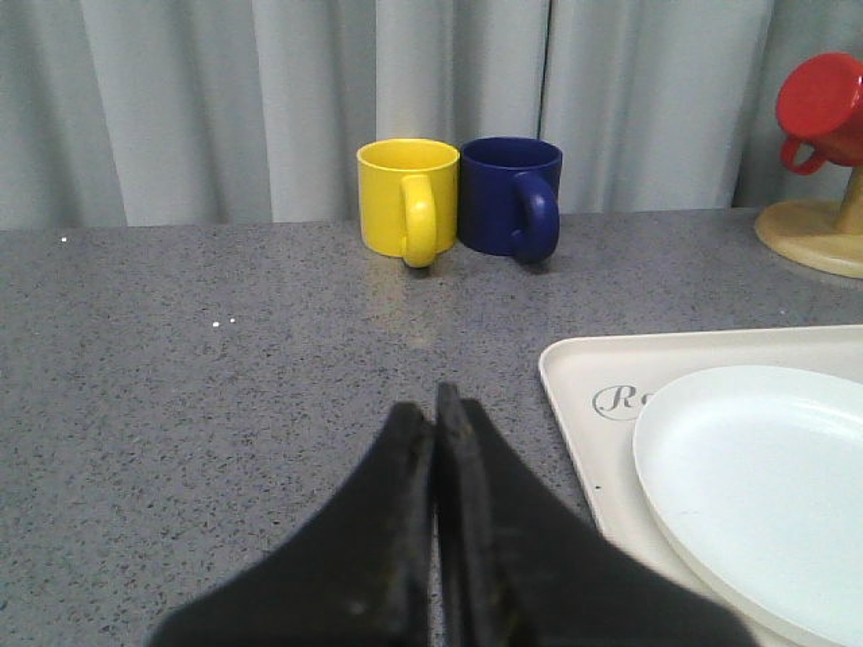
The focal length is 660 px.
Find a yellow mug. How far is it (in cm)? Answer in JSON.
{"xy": [409, 175], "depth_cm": 53.2}
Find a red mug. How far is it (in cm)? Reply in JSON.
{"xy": [819, 104], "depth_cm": 49.3}
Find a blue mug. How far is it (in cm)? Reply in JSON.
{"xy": [507, 174], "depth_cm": 53.8}
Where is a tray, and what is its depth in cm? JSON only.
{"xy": [600, 380], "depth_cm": 42.2}
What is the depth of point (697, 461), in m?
0.357
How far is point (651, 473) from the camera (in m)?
0.346
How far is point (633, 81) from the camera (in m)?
0.618
